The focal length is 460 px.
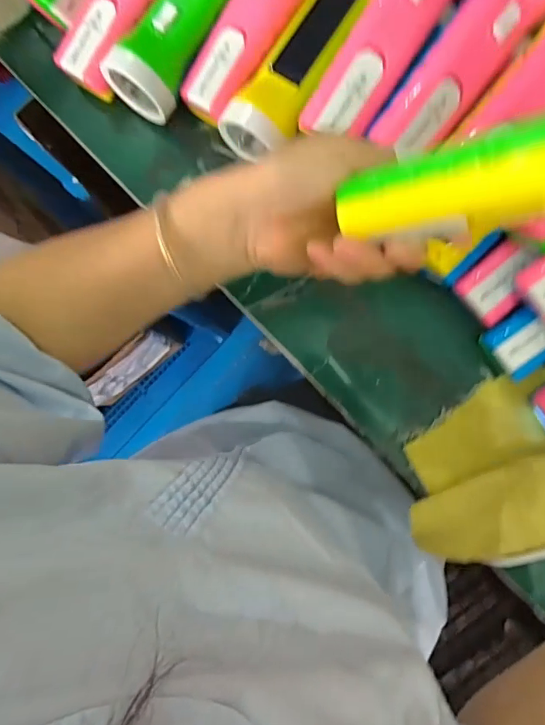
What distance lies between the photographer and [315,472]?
43.7cm

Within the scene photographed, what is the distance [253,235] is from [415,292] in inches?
6.36

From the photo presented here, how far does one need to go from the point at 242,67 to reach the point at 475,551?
39.6 cm

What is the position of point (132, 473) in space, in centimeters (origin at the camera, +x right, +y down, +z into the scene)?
(-6.3, 5.1, 22.0)

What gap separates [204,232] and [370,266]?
91 millimetres

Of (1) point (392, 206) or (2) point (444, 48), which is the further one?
(2) point (444, 48)

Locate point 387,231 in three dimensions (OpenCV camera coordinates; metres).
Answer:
(0.059, -0.065, 0.226)

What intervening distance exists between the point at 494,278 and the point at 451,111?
0.373ft

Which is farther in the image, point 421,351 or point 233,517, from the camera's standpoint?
point 421,351

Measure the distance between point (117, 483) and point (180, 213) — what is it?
0.458 feet

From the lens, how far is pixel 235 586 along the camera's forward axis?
195mm

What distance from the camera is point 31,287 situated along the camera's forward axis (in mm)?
290

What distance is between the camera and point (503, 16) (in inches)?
10.75

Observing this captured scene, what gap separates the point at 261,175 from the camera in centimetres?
23.0

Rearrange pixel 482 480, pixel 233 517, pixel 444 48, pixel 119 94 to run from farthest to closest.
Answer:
pixel 119 94
pixel 482 480
pixel 444 48
pixel 233 517

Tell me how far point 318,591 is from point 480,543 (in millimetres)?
164

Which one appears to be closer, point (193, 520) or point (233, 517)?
point (193, 520)

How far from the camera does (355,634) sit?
224mm

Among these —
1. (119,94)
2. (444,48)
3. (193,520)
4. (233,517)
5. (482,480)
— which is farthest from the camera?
(119,94)

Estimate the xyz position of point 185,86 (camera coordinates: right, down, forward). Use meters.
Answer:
(-0.061, -0.203, 0.349)

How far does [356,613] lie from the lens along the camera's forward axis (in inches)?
9.51

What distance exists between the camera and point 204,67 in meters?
0.342

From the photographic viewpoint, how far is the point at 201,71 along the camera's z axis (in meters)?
0.343
